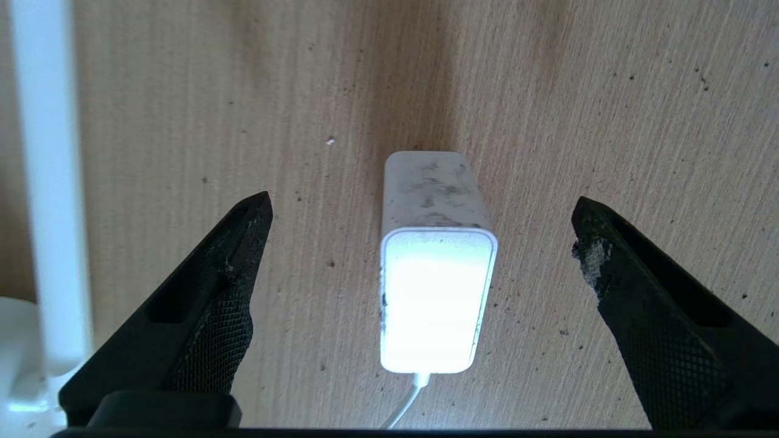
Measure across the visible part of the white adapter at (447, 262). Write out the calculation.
Real span ≈ 3.0 cm
Opposite edges: (381, 261), (494, 264)
Span in the image = √((494 - 381)² + (264 - 261)²) = 113 px
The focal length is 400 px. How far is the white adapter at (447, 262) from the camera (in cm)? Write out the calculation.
Distance from the camera = focal length × real span / span in the image = 400 × 3.0 / 113 = 10.6 cm
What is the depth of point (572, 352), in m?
0.184
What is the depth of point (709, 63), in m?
0.156
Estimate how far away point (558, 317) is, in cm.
18.0
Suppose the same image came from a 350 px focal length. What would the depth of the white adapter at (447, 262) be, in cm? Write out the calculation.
Distance from the camera = focal length × real span / span in the image = 350 × 3.0 / 113 = 9.3 cm
